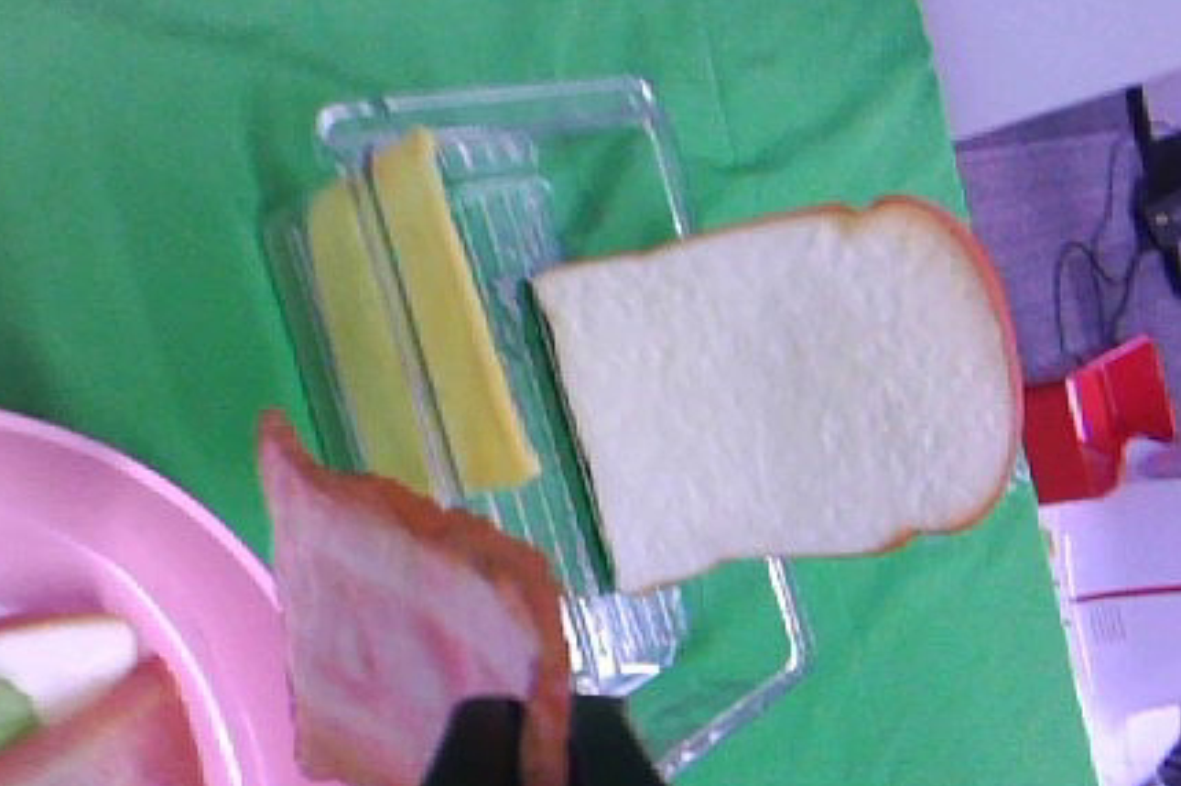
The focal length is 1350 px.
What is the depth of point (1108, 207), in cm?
270.8
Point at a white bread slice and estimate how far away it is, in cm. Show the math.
Location: (792, 386)
Edge pixels: (578, 441), (1011, 340)
Size in pixels = sqrt((1011 - 578)**2 + (441 - 340)**2) = 445 px
True size ~ 13.3 cm
Depth = focal length * true size / size in pixels = 1350 * 13.3 / 445 = 40.3 cm
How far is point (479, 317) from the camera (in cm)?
30.7
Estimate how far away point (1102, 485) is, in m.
1.689
